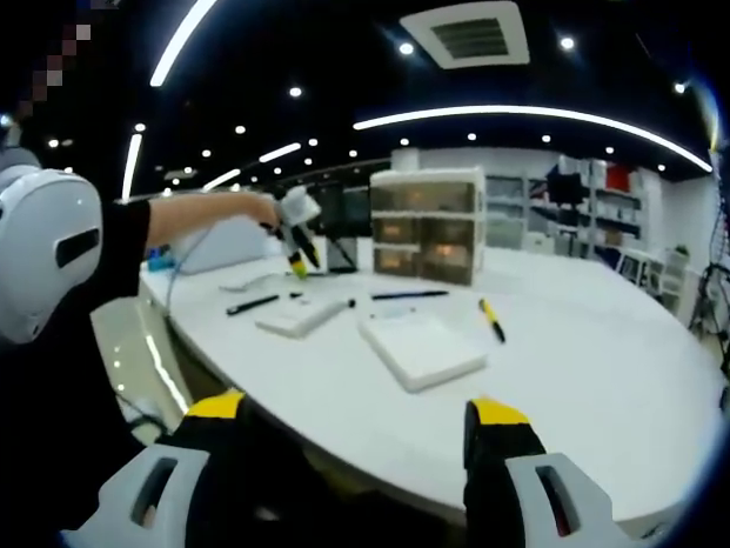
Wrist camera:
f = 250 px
Question: What's the depth to the spot at pixel (446, 327)? Use a full sentence.
Answer: In camera coordinates, the spot at pixel (446, 327) has a depth of 0.272m.

Question: which one closer to camera, the spot at pixel (174, 167) or the spot at pixel (320, 400)? Use a full sentence.
Answer: Of the spot at pixel (174, 167) and the spot at pixel (320, 400), the one in front from the camera's view is the spot at pixel (320, 400).

Question: is the spot at pixel (460, 347) more distant from the lens than the spot at pixel (297, 305)
Write 1 for yes and 0 for no.
Answer: 0

